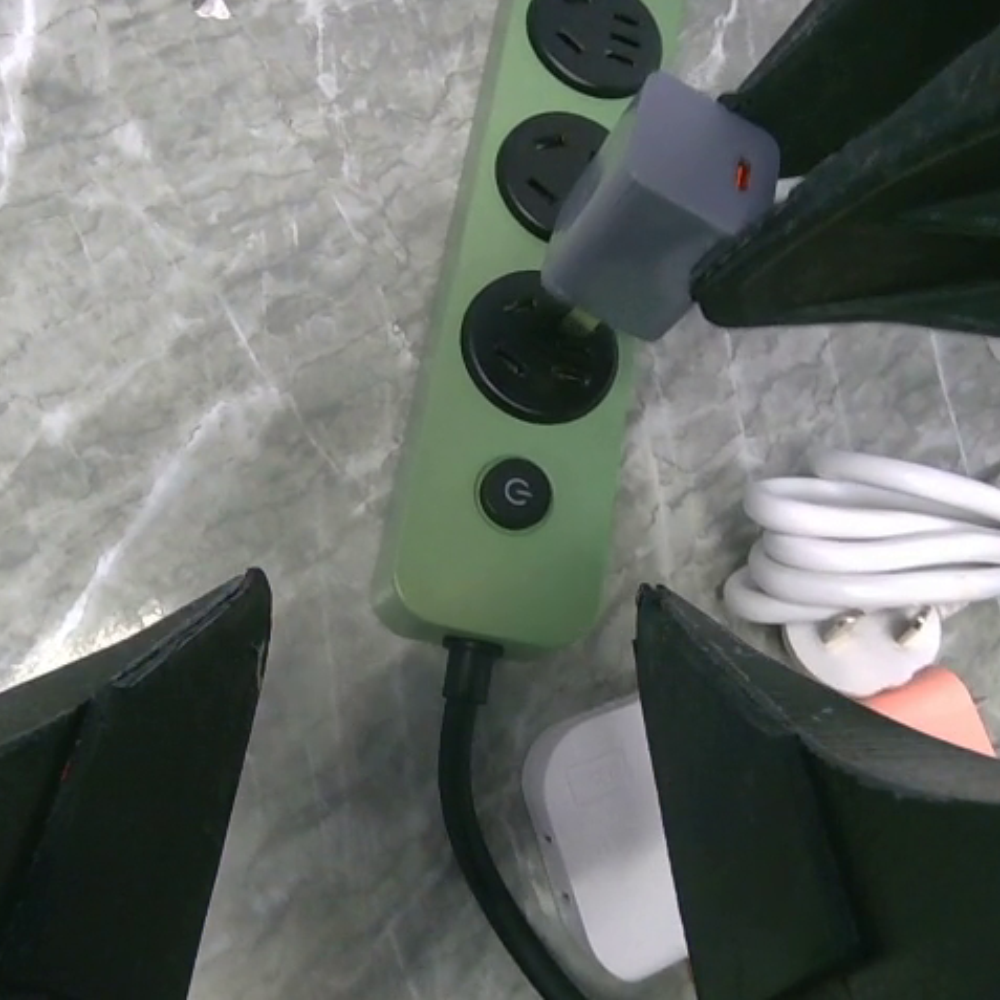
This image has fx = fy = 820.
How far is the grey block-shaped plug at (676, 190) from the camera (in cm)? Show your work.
Actual size ≈ 4.1 cm
Edge pixels: (594, 314), (729, 112)
Size in pixels = √((729 - 594)² + (314 - 112)²) = 243 px
Distance = focal length · actual size / size in pixels = 820 · 4.1 / 243 = 13.8 cm
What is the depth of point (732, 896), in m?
0.09
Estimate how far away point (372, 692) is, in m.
0.19
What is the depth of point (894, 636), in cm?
19.1
